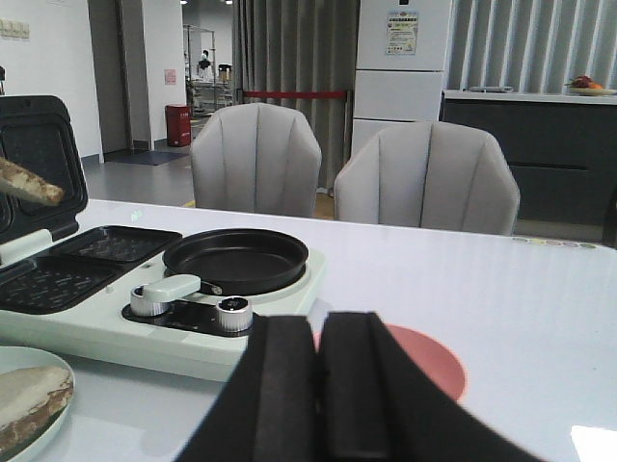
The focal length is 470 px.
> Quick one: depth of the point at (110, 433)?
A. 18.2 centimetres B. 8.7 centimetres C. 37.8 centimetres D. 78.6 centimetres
C. 37.8 centimetres
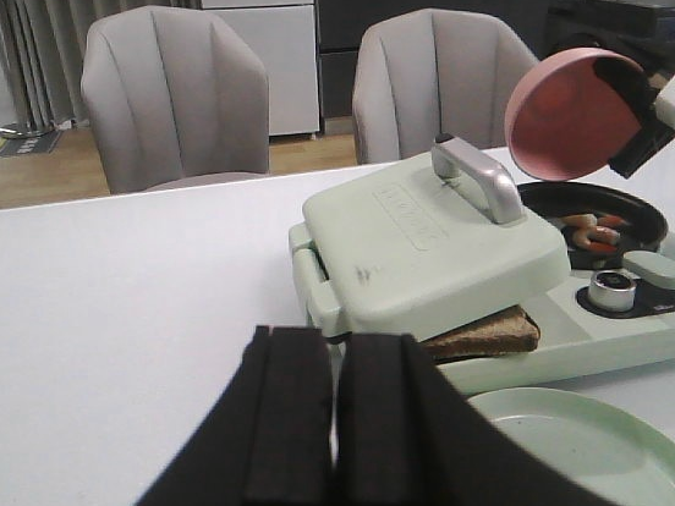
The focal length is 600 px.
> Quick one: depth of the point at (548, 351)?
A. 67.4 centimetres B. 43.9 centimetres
B. 43.9 centimetres
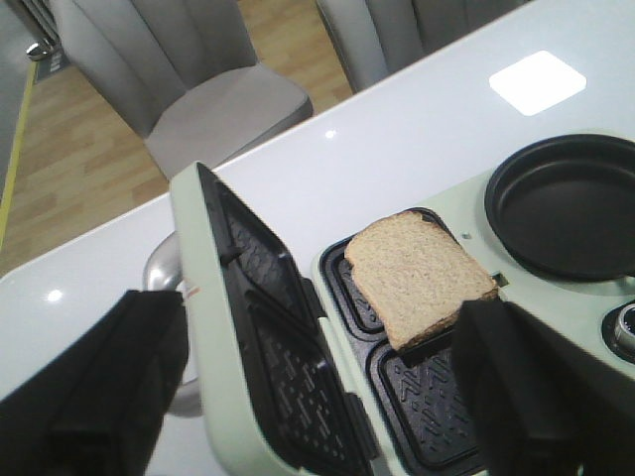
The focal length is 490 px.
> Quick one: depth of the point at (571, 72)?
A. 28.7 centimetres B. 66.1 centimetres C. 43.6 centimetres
B. 66.1 centimetres
